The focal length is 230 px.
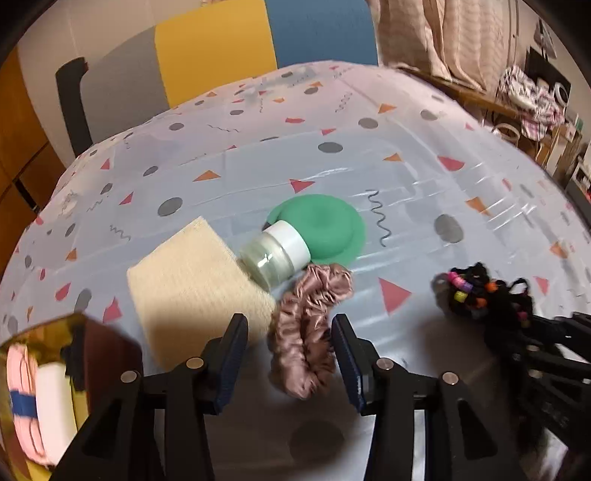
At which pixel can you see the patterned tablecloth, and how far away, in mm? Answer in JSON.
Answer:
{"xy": [369, 153], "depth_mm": 259}

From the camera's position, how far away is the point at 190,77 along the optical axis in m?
0.561

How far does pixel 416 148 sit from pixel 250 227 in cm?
23.9

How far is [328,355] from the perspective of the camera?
4.41 inches

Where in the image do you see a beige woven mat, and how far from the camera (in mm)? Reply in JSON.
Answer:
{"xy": [189, 284], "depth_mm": 140}

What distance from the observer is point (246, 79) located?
0.595m

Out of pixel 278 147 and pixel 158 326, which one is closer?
pixel 158 326

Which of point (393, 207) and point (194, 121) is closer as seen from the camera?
point (393, 207)

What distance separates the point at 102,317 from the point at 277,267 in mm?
166

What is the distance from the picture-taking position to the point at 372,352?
0.079m

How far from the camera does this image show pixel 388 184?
221 mm

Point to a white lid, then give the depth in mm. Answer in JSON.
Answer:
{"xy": [291, 243], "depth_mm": 141}

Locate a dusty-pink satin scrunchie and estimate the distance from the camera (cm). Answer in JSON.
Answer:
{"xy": [307, 325], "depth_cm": 12.4}

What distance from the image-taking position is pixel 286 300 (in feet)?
0.425

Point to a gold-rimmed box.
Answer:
[36,333]

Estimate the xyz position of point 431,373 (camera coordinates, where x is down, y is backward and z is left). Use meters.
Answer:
(0.082, -0.109, -0.088)

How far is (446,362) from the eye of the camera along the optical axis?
112 mm

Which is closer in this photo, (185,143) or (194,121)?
(185,143)

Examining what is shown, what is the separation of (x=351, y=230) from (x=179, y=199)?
7.34 inches

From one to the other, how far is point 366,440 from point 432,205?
0.681 ft

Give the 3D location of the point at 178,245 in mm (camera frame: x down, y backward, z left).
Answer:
(3, -156, 87)

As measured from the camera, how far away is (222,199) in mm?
220
